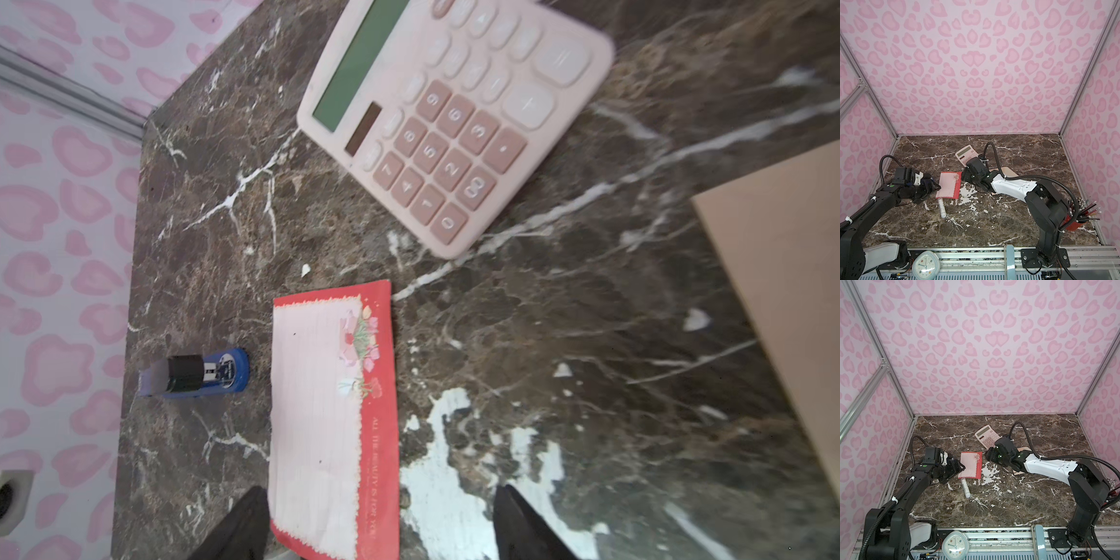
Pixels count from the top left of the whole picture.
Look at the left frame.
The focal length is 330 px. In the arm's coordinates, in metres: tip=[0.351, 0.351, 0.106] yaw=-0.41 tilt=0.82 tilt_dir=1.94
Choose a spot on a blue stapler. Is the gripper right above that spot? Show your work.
Blue stapler: at (198, 375)
Where the gripper would land: (485, 406)
Offset right in the picture ≈ -0.217 m
Offset up in the picture ≈ 0.002 m
Picture right, in the arm's axes = (cos(yaw), sin(yaw)) = (cos(-0.41), sin(-0.41)) = (0.917, -0.399)
Picture up, in the arm's axes = (-sin(yaw), cos(yaw)) = (0.399, 0.917)
Move = offset right × picture right + offset up × picture up = -0.217 × (0.917, -0.399) + 0.002 × (0.399, 0.917) = (-0.198, 0.088) m
New position = tip + move = (0.351, 0.351) + (-0.198, 0.088) = (0.153, 0.439) m
Length of the move = √((-0.198)² + 0.088²) = 0.217 m
Lined up (within 0.02 m)? 0.217 ≥ 0.02, so no
